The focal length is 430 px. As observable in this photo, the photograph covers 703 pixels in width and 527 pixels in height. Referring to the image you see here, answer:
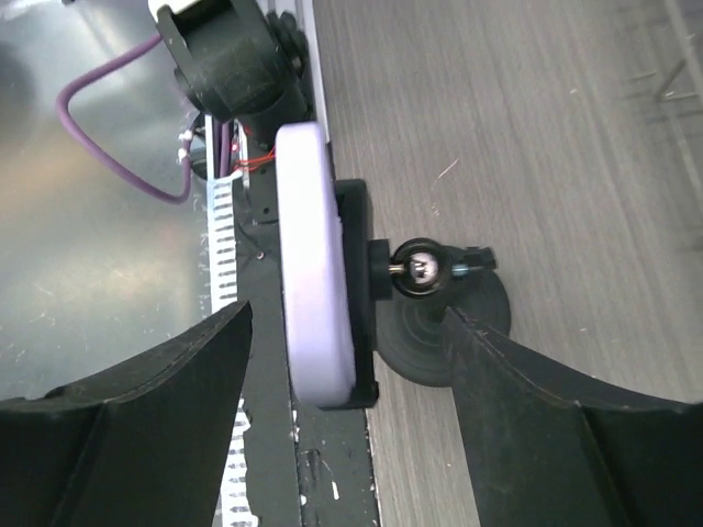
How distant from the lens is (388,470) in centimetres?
32.8

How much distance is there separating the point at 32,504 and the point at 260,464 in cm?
32.4

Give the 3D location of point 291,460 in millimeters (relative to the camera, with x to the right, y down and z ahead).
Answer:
(-49, 158, 343)

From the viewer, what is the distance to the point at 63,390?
74mm

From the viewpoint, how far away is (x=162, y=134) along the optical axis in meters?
0.45

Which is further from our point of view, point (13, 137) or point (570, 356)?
point (13, 137)

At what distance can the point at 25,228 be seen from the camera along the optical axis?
456 millimetres

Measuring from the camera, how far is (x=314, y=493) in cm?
33.5

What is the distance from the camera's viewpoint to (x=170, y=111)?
1.479 ft

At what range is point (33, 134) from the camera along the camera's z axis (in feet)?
1.59

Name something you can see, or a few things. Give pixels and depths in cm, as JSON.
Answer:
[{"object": "phone", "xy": [317, 275], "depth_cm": 10.0}, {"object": "clamp", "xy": [358, 288], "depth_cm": 16.2}]

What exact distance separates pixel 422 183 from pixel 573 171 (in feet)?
0.40

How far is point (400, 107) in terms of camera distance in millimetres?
396

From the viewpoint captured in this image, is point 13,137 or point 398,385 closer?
point 398,385

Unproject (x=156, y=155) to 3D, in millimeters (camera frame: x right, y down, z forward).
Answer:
(-203, -111, 442)

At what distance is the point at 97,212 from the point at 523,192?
414 millimetres

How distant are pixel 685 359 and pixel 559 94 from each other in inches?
9.06
